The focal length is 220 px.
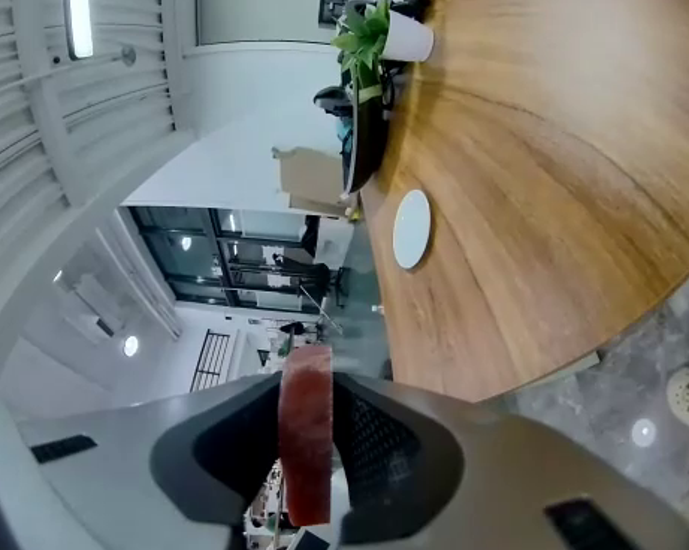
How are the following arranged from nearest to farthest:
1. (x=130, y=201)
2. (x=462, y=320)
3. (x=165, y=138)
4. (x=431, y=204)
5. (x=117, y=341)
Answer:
(x=462, y=320) → (x=431, y=204) → (x=165, y=138) → (x=130, y=201) → (x=117, y=341)

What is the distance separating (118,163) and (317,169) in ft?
8.238

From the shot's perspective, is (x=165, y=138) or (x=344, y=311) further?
(x=344, y=311)

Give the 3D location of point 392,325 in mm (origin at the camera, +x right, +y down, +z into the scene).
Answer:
(115, 118, 532)

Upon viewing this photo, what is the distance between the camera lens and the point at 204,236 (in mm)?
4230

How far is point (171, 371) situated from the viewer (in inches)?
195.87

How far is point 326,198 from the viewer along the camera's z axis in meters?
3.357

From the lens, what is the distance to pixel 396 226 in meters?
0.526

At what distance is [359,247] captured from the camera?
3.041m

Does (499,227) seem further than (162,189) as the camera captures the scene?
No

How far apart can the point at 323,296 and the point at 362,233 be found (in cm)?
164.0

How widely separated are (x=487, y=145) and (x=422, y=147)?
0.660ft

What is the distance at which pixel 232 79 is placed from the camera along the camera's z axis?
2061 millimetres

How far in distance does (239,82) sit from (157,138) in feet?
4.201

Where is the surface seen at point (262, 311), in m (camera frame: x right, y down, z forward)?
(-2.228, 1.019, 5.847)

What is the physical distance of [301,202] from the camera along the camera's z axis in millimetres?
3498

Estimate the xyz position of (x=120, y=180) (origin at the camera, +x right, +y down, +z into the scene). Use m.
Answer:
(-1.971, -0.856, 1.329)

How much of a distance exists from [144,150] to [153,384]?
6154mm

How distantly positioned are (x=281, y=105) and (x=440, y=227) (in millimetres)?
3110

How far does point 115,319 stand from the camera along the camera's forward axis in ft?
11.803

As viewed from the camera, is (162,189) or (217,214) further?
(217,214)

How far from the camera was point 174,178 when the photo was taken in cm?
282.1

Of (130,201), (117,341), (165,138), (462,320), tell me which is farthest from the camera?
(117,341)
